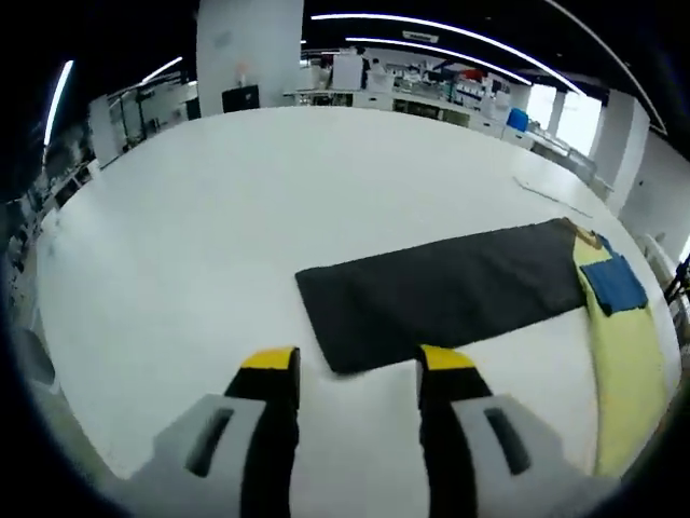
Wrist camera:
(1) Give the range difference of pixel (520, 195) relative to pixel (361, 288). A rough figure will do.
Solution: Around 17 cm deeper.
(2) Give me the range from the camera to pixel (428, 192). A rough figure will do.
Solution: Roughly 30 cm from the viewpoint.
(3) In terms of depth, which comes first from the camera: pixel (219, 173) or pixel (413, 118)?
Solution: That would be pixel (219, 173).
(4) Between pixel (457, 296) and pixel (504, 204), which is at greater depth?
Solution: Probably pixel (504, 204).
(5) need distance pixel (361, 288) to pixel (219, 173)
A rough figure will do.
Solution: It's about 33 cm.
